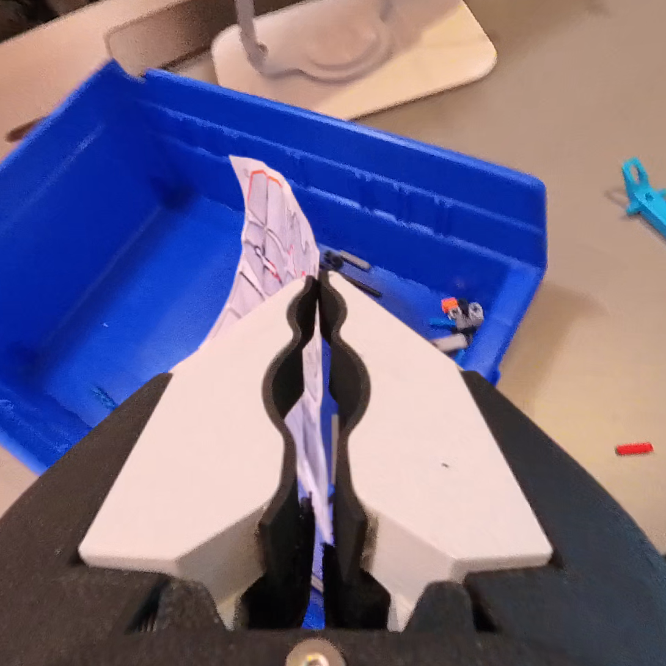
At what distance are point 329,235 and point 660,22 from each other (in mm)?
318

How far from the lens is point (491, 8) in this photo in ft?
1.410

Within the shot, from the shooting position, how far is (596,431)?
0.266 meters

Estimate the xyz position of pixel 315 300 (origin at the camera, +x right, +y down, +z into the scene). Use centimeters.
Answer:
(-0.5, -0.9, 12.9)

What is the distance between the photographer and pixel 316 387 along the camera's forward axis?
167mm

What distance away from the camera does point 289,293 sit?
12.0 centimetres

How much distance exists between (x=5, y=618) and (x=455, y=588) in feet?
0.174

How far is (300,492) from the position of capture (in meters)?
0.209

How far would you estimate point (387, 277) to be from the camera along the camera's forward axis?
0.324 meters

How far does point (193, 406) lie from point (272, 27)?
1.573 feet

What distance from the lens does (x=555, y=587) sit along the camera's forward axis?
61 millimetres

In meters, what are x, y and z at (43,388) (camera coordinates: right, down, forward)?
(-0.196, 0.038, 0.327)

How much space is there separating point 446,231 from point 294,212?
132 mm

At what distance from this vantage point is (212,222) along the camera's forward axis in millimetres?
369

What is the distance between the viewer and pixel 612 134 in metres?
0.350

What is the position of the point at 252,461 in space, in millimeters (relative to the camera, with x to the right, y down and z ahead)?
(-13, 20, 77)
